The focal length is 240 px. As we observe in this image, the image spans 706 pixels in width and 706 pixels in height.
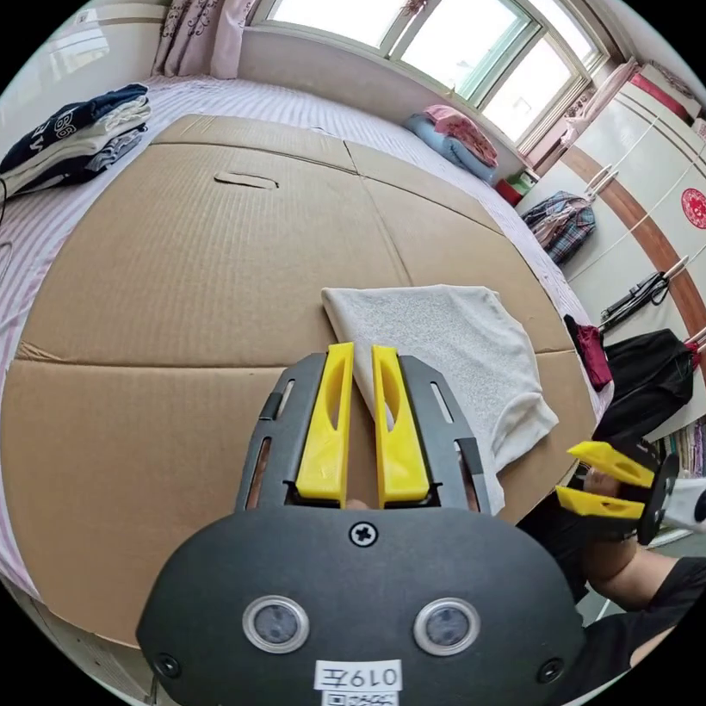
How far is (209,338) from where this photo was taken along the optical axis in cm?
28.6

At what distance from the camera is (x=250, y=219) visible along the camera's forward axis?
413 millimetres

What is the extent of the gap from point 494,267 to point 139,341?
103.3 cm

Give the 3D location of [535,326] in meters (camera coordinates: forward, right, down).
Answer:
(0.724, 0.655, -0.091)

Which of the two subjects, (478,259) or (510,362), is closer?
(510,362)

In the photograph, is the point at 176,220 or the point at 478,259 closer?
the point at 176,220

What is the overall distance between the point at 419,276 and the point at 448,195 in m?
0.817

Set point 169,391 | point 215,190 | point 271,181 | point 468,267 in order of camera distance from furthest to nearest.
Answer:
point 468,267 → point 271,181 → point 215,190 → point 169,391

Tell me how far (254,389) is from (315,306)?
6.48 inches

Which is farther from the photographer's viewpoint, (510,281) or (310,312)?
(510,281)

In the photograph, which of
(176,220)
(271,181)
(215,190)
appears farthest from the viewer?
(271,181)

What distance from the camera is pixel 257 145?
57.2 centimetres

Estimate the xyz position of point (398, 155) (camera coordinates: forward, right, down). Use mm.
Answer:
(1136, 264, -1165)

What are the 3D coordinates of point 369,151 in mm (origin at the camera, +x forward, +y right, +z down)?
(878, 74, -913)

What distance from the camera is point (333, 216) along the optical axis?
0.523 metres

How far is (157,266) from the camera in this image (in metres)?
0.290

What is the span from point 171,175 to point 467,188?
1771mm

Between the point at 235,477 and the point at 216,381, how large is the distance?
0.375 feet

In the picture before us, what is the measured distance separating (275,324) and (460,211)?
3.473ft

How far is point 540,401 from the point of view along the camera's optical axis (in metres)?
0.476

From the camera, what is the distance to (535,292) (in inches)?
35.71

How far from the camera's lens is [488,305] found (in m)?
0.576

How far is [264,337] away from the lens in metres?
0.320
